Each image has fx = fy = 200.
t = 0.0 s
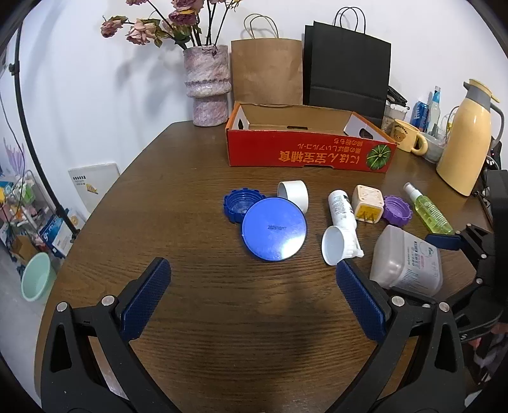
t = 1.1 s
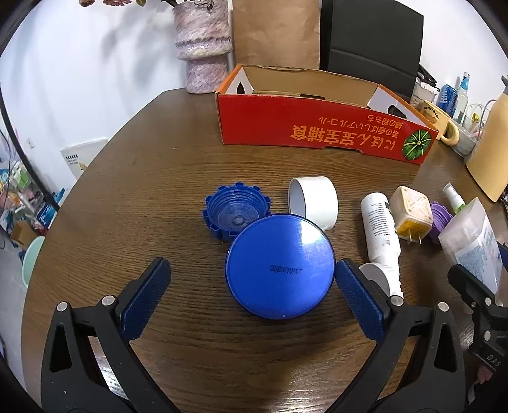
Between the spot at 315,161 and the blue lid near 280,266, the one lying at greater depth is the spot at 315,161.
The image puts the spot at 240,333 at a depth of 0.107 meters.
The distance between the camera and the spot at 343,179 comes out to 0.202 meters.
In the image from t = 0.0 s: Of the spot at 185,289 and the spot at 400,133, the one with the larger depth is the spot at 400,133.
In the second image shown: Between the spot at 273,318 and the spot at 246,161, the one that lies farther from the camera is the spot at 246,161.
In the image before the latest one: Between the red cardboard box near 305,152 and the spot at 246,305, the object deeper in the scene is the red cardboard box near 305,152.
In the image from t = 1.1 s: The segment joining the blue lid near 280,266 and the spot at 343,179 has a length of 0.143 meters.
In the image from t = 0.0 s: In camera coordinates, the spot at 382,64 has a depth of 0.363 meters.
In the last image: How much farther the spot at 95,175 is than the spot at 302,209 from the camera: 0.075 meters.
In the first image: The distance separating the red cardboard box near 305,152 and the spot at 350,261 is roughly 0.249 meters.
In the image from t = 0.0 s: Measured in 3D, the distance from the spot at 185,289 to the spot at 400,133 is 0.637 meters.
